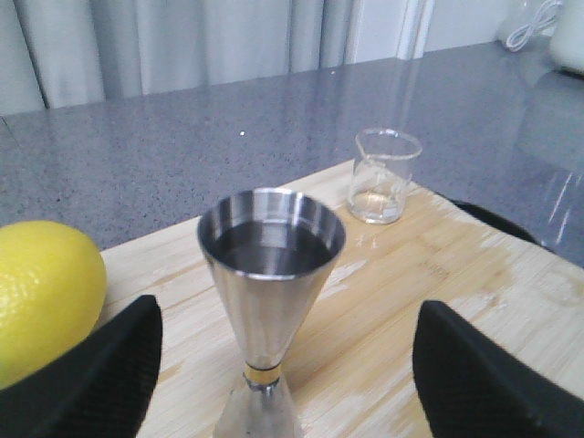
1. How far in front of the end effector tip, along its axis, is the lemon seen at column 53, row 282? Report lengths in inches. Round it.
3 inches.
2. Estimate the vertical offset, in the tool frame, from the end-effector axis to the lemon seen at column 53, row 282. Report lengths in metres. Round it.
0.03 metres down.
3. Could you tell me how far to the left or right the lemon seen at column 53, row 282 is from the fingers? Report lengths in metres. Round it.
0.10 metres left.
